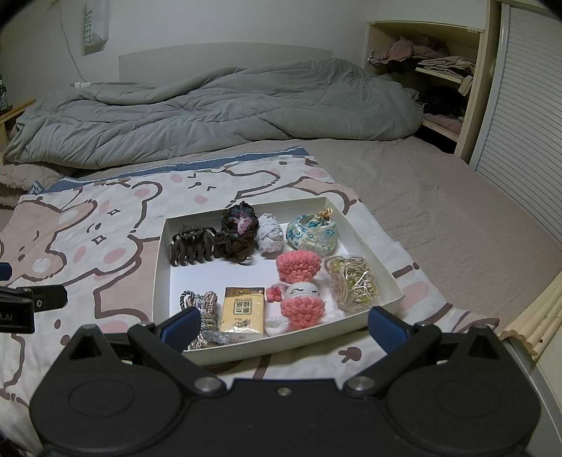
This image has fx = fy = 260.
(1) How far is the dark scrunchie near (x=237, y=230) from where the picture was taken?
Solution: It's 41.7 cm away.
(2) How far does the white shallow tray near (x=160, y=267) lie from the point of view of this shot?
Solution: Approximately 35.7 cm.
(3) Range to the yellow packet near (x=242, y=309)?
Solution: Approximately 31.7 cm.
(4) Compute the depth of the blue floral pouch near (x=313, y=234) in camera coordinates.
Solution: Somewhere near 44.0 cm.
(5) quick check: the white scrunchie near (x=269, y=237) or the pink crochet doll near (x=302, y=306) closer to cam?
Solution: The pink crochet doll is nearer.
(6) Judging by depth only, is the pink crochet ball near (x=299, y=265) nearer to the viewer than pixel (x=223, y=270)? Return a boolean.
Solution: true
